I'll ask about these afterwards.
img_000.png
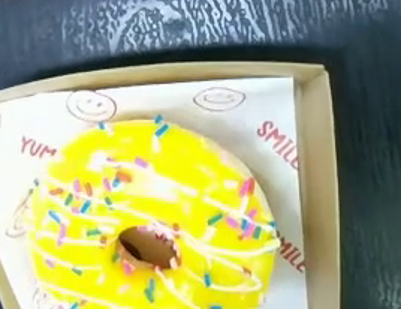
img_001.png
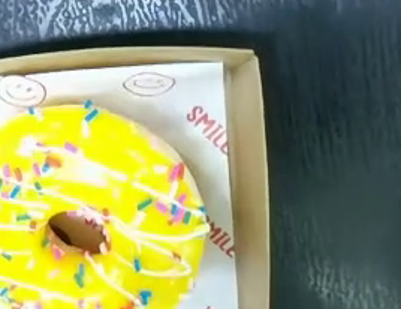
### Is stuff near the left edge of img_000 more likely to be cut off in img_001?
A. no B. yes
B

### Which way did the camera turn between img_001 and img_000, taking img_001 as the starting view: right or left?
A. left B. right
A

